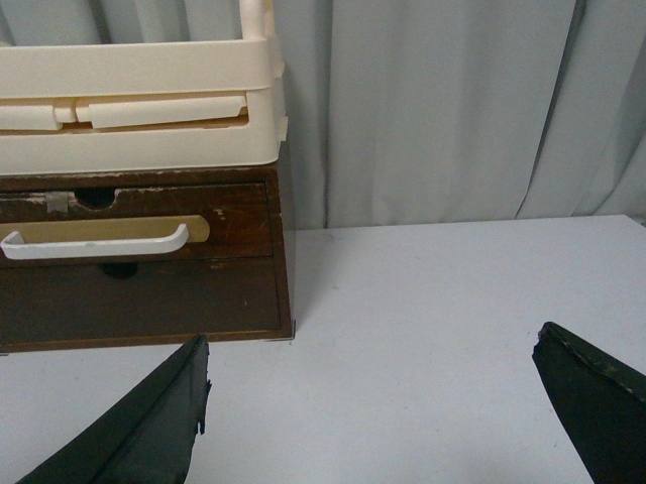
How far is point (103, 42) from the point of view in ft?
1.651

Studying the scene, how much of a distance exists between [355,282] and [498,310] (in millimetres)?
186

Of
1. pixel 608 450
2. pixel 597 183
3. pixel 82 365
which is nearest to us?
pixel 608 450

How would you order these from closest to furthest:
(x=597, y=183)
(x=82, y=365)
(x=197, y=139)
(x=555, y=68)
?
(x=197, y=139), (x=82, y=365), (x=555, y=68), (x=597, y=183)

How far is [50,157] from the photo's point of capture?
338 mm

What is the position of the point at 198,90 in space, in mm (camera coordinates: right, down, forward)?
(-100, -126, 321)

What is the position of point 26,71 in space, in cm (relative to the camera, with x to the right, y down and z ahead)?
(-22.6, -13.4, 30.3)

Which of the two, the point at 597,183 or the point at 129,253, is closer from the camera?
the point at 129,253

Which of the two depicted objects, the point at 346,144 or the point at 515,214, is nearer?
the point at 346,144

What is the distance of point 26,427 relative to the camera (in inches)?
14.69

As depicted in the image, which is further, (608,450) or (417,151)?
(417,151)

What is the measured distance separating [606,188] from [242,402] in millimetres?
673

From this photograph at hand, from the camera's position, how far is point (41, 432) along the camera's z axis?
36.9 cm

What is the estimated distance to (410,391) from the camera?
1.303ft

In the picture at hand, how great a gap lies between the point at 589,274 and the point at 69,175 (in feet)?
2.116

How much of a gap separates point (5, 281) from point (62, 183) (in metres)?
0.144

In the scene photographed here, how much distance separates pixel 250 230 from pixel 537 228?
521mm

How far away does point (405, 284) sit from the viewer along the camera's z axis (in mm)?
552

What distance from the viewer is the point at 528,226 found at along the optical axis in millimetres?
685

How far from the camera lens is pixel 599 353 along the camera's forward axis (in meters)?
0.082

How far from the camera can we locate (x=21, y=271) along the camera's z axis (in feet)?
1.315

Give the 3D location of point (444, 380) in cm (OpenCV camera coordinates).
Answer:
(12.4, 13.7, 40.8)

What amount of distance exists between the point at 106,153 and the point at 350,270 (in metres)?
0.350
